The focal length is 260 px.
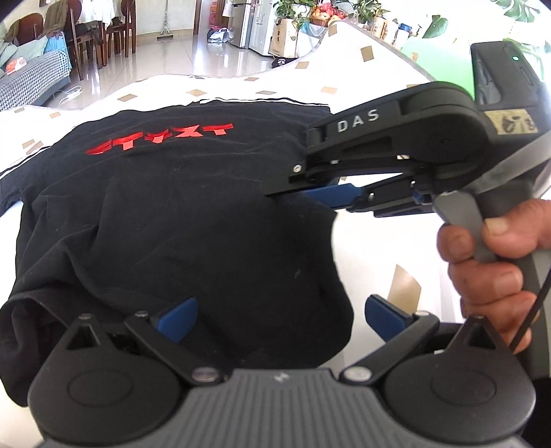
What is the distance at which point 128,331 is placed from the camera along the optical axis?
0.079 m

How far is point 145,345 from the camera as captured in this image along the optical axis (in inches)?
2.78

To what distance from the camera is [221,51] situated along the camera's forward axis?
2.441 meters

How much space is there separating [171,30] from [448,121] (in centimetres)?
498.4

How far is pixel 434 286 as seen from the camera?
0.773 feet

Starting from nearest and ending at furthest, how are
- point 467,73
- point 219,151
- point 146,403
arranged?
1. point 146,403
2. point 219,151
3. point 467,73

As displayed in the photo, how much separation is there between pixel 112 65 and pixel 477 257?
297.1cm

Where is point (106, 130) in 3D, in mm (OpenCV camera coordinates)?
(-265, -150, 322)

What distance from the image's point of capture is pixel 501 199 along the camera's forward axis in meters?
0.088

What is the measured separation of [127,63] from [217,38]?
1.441 m

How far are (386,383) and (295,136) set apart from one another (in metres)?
0.349

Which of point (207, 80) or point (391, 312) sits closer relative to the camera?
point (391, 312)

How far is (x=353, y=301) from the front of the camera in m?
0.203

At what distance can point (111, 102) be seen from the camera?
18.47 inches

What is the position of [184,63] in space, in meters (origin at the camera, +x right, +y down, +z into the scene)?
(-0.849, -1.497, 1.948)

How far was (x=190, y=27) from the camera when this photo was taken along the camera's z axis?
3.391 m

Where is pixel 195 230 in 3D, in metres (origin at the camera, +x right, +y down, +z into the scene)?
(-0.068, 0.005, 0.211)

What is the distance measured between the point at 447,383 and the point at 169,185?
0.270 metres

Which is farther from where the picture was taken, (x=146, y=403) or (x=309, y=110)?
(x=309, y=110)

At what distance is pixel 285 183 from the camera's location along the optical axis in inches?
6.61

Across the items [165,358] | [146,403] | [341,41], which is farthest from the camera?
[341,41]

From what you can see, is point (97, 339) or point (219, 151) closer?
point (97, 339)

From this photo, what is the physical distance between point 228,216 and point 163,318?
13.6 centimetres
